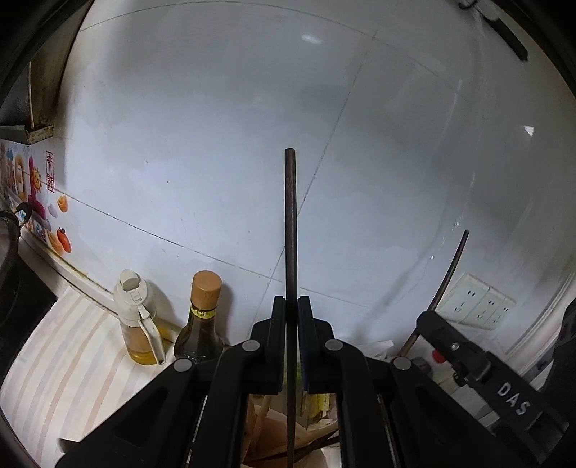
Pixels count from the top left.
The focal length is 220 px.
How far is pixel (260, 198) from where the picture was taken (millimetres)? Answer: Approx. 226 millimetres
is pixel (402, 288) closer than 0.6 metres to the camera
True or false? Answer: True
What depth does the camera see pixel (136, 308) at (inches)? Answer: Approx. 8.7 inches
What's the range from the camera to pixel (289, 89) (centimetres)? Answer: Approx. 17.1 centimetres
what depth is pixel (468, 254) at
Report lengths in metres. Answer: Approx. 0.249 metres
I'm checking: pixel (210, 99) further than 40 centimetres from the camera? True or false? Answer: False
